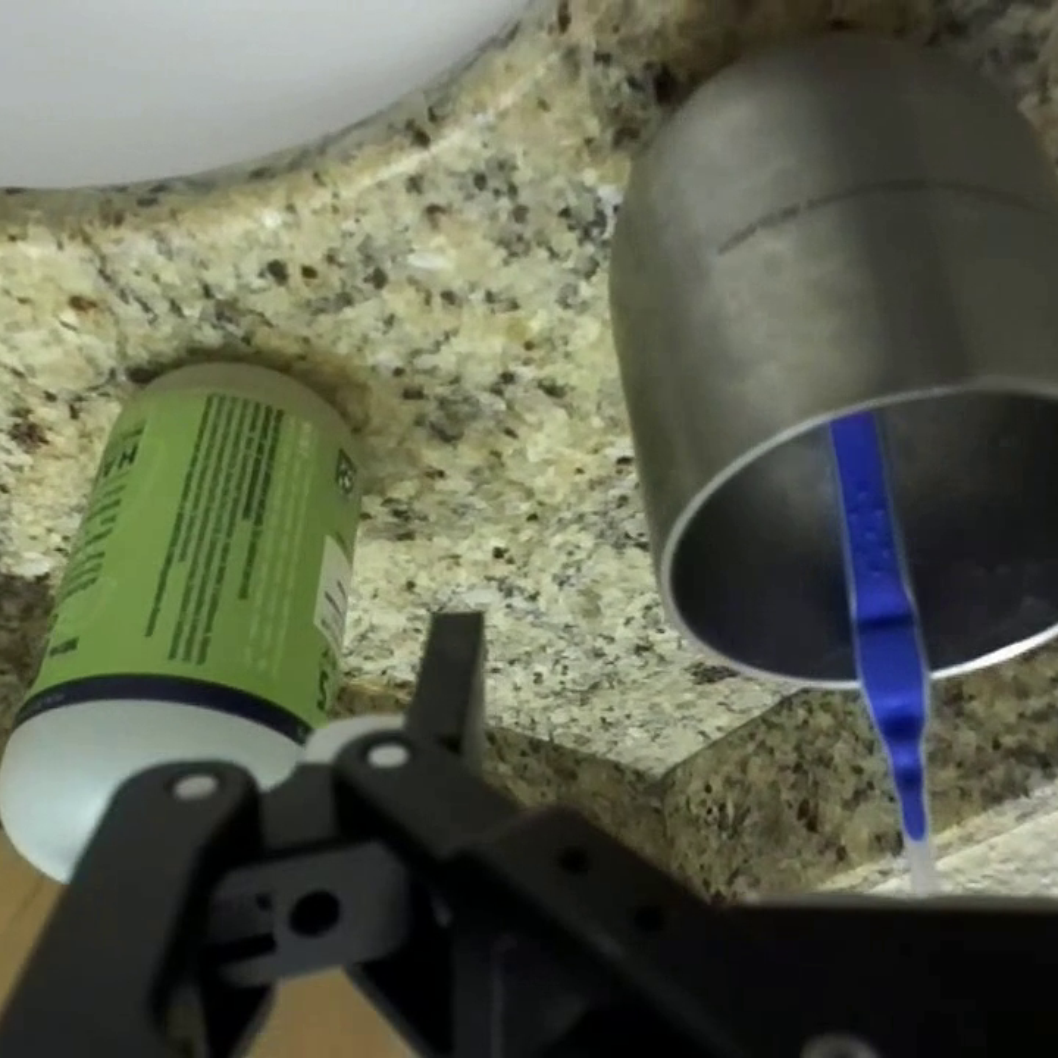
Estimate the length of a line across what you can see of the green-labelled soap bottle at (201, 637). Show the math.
Physical size ≈ 6.5 cm
Opposite edges: (56, 590), (340, 682)
Size in pixels = sqrt((340 - 56)^2 + (682 - 590)^2) = 299 px
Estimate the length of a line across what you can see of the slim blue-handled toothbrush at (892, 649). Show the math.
Physical size ≈ 1.2 cm
Opposite edges: (854, 657), (924, 644)
Size in pixels = sqrt((924 - 854)^2 + (657 - 644)^2) = 71 px
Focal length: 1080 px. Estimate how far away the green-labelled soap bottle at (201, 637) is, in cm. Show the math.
Depth = focal length * physical size / size in pixels = 1080 * 6.5 / 299 = 23.5 cm
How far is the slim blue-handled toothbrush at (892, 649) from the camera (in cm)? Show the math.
Depth = focal length * physical size / size in pixels = 1080 * 1.2 / 71 = 18.3 cm
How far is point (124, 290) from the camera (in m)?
0.265
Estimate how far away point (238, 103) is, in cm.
24.9
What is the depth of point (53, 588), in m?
0.362
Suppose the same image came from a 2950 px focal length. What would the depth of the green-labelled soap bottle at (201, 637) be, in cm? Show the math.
Depth = focal length * physical size / size in pixels = 2950 * 6.5 / 299 = 64.1 cm
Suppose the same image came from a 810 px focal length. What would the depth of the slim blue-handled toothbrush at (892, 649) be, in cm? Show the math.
Depth = focal length * physical size / size in pixels = 810 * 1.2 / 71 = 13.7 cm
